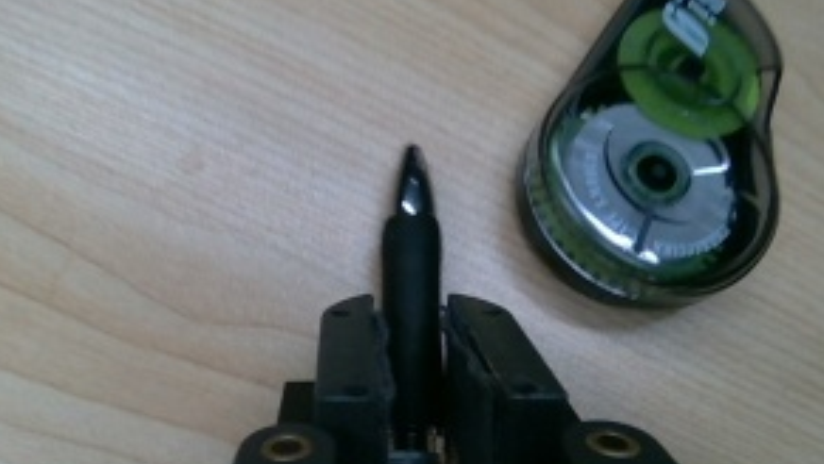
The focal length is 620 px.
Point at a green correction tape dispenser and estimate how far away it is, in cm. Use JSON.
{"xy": [649, 176], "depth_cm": 11.5}
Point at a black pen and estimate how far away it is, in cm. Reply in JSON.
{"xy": [412, 244], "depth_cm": 9.6}
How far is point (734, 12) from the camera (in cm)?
12.9
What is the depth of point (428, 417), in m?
0.092
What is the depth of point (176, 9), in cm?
13.0
